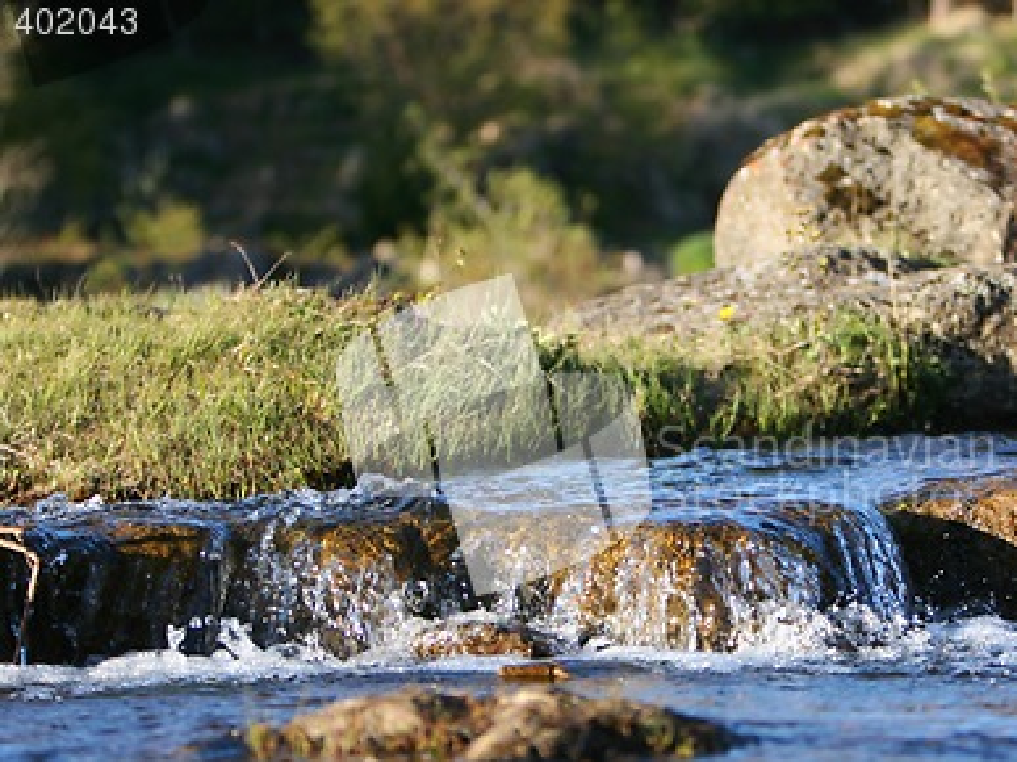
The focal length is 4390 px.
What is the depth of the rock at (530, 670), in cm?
1334.4
